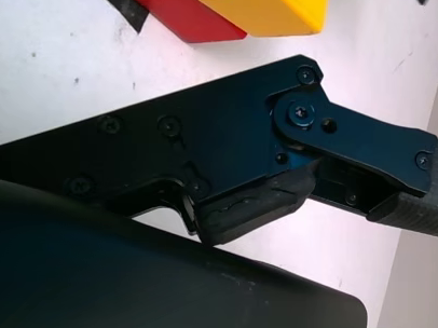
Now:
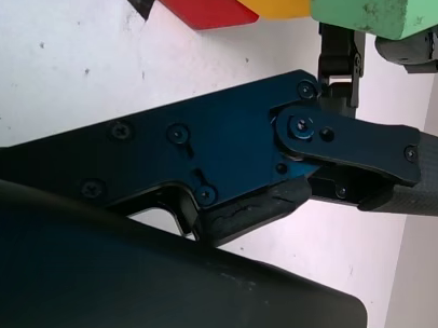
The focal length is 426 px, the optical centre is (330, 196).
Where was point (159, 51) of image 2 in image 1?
[150, 62]
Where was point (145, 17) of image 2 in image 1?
[137, 30]
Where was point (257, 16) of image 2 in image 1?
[245, 34]
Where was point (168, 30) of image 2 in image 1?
[160, 43]
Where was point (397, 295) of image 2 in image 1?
[391, 310]
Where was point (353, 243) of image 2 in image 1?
[344, 256]
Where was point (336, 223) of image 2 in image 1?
[326, 236]
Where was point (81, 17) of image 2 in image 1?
[74, 29]
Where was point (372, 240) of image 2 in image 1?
[365, 254]
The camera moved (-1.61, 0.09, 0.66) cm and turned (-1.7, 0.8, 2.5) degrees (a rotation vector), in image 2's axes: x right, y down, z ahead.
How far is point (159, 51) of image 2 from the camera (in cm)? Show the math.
Same point in image 1: (150, 62)
Lens distortion: small
Corrected for the turn = (150, 62) rotated by (1.7, -0.8, -2.5) degrees = (135, 55)
Shift in x = 135 - 159 = -24 px
Pixels from centre = 135 - 330 = -195 px
Depth = (focal length * move right - pixels from centre * move ahead) / shift = (426 * (-1.61) - (-195) * 0.66) / (-24) = (-685.86 - (-128.7)) / (-24) = -557.16 / (-24) = 23.2 cm
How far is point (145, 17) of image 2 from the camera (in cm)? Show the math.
Same point in image 1: (137, 30)
Lens distortion: small
Corrected for the turn = (137, 30) rotated by (1.7, -0.8, -2.5) degrees = (120, 23)
Shift in x = 120 - 145 = -25 px
Pixels from centre = 120 - 330 = -210 px
Depth = (focal length * move right - pixels from centre * move ahead) / shift = (426 * (-1.61) - (-210) * 0.66) / (-25) = (-685.86 - (-138.6)) / (-25) = -547.26 / (-25) = 21.9 cm
